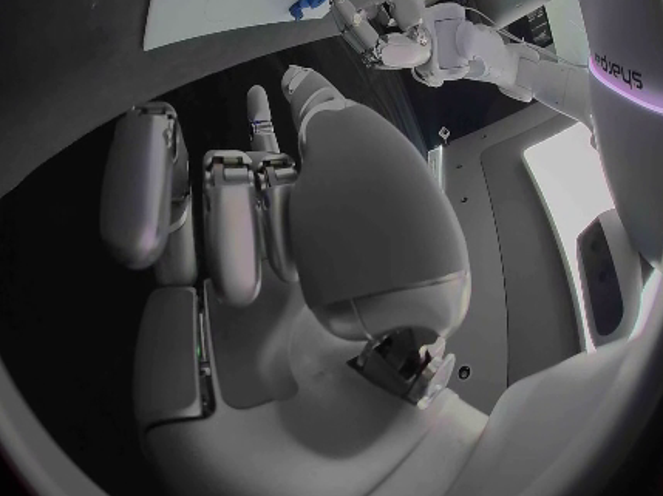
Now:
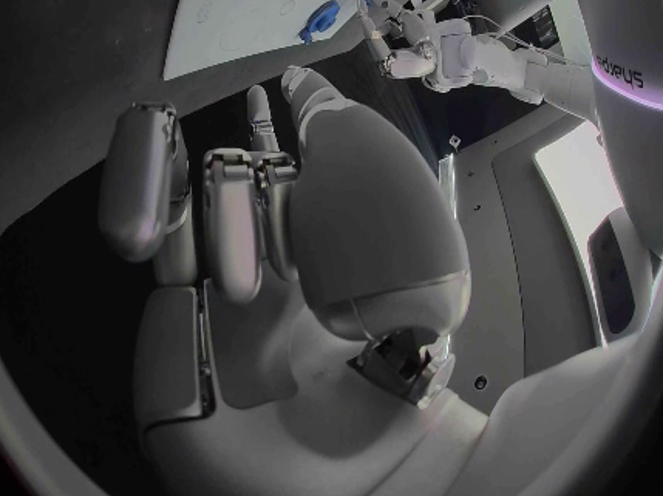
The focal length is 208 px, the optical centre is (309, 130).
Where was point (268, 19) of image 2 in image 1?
out of view
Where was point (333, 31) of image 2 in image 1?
[325, 10]
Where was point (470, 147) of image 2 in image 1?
[460, 140]
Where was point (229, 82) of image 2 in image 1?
[215, 57]
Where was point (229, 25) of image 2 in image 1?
out of view
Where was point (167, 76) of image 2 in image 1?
[147, 46]
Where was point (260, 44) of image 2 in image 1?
[247, 16]
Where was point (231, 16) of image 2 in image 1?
out of view
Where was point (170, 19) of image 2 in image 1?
out of view
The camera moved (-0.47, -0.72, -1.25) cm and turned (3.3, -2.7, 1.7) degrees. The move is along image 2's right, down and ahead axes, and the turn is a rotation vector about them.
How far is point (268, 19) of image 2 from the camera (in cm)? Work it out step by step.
Match in image 1: out of view, so can't triangulate
Depth ≈ 23.2 cm
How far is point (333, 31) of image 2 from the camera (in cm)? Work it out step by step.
Match in image 1: (325, 10)
Lens distortion: too large to triangulate
Depth ≈ 45.0 cm
